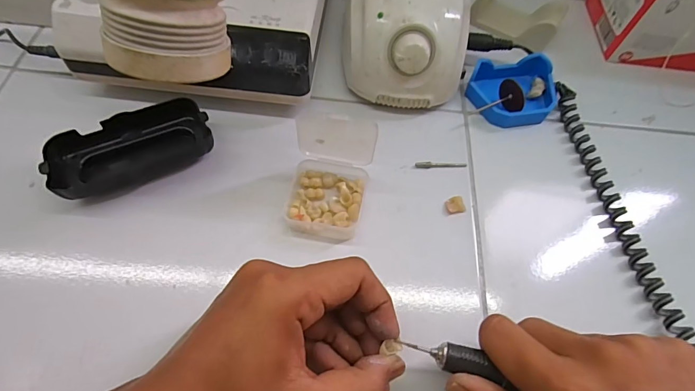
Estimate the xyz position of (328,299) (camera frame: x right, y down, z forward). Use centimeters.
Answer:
(-0.9, 5.2, 19.4)

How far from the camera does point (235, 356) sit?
0.563 feet

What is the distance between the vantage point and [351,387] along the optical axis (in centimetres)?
19.1

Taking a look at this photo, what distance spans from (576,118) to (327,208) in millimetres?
239

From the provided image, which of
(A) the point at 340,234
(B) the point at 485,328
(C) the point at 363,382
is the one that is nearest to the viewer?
(C) the point at 363,382

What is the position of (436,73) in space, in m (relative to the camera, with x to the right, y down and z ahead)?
(0.074, -0.101, 0.315)

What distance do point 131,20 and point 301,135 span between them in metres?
0.122

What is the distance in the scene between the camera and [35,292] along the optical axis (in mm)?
275

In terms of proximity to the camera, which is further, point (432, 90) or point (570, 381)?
point (432, 90)

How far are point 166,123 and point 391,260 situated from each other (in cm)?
21.2

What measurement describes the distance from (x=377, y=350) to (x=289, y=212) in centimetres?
11.5

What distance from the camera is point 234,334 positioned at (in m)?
0.176

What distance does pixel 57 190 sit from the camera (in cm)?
26.9

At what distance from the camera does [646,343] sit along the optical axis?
0.189 m

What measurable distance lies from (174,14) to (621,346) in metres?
0.267

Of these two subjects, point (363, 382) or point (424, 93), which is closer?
point (363, 382)

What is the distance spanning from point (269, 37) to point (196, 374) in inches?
9.06

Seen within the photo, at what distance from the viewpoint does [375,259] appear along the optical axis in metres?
0.277

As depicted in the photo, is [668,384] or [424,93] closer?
[668,384]

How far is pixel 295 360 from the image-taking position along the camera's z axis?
0.615ft

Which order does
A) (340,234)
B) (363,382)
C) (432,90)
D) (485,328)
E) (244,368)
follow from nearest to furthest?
(244,368)
(363,382)
(485,328)
(340,234)
(432,90)

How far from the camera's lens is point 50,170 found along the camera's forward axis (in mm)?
275

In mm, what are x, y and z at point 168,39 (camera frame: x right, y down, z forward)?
(-86, -76, 188)
